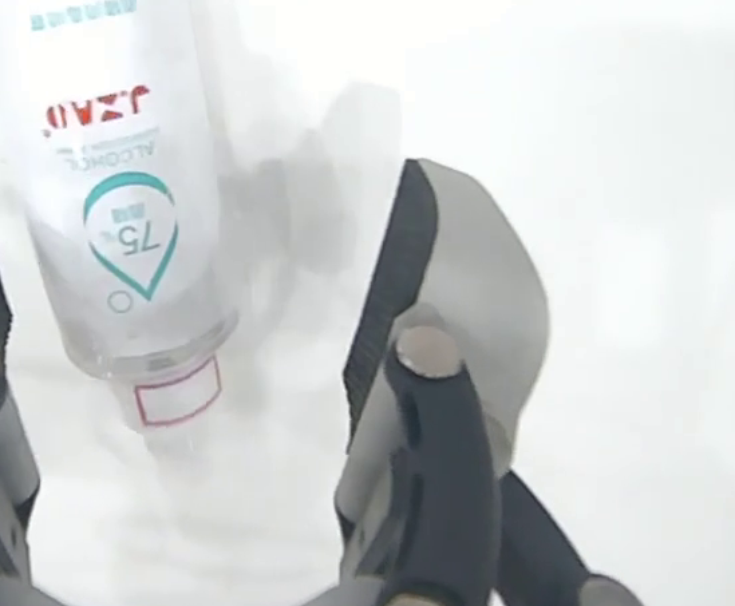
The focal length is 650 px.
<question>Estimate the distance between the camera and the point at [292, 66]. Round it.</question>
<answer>5 inches</answer>
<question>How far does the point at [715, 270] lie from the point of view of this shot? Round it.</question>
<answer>7 inches</answer>
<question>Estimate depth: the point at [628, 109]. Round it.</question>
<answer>6 inches</answer>
